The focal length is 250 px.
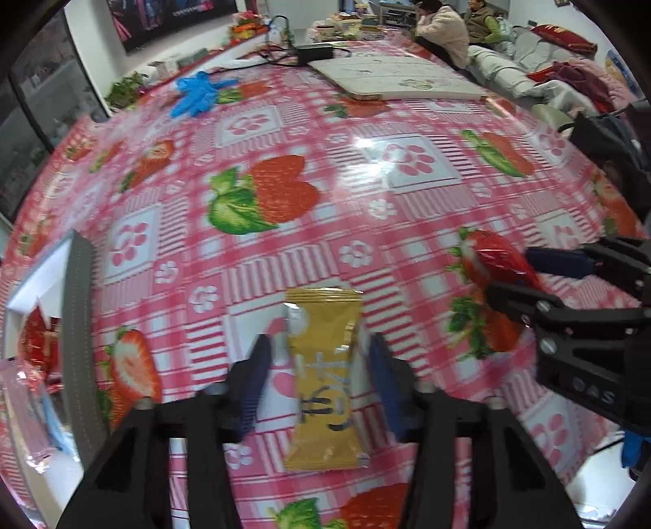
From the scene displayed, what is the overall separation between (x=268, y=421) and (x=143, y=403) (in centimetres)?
6.6

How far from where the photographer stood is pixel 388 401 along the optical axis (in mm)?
81

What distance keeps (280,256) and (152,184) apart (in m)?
0.173

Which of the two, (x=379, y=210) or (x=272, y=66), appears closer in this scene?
(x=379, y=210)

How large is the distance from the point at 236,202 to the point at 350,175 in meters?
0.087

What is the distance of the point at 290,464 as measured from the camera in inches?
3.59

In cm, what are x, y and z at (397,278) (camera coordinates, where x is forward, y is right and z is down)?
(13.9, 4.5, 0.0)

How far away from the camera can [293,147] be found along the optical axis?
0.198 meters

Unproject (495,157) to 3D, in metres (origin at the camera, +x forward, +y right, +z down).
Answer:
(0.187, 0.180, -0.124)

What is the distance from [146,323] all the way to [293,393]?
0.108 metres

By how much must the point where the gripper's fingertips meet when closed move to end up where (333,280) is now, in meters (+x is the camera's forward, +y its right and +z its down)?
(0.011, 0.008, -0.033)

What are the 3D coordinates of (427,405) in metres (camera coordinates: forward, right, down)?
(0.067, 0.034, 0.041)

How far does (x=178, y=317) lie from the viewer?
0.449 ft

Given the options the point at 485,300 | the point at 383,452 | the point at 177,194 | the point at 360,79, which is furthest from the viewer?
the point at 360,79

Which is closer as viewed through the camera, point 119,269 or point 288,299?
point 288,299

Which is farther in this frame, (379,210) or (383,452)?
(379,210)

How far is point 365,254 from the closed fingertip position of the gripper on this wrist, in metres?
0.058

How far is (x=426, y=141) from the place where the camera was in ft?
0.641

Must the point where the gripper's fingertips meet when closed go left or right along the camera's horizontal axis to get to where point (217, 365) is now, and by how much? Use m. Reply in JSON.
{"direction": "left", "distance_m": 0.056}

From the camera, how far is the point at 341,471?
0.097 m

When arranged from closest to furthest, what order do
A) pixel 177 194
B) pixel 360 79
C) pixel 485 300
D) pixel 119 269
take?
1. pixel 485 300
2. pixel 119 269
3. pixel 177 194
4. pixel 360 79

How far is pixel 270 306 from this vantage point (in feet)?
0.449

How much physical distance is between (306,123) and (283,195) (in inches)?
4.17

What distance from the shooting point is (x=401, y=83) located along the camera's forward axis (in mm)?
243

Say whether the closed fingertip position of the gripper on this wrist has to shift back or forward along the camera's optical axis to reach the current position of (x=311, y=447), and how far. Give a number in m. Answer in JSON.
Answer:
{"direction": "back", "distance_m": 0.035}

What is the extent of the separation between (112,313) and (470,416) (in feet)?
0.725

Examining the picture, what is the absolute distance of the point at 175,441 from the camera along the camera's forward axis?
10.3 cm
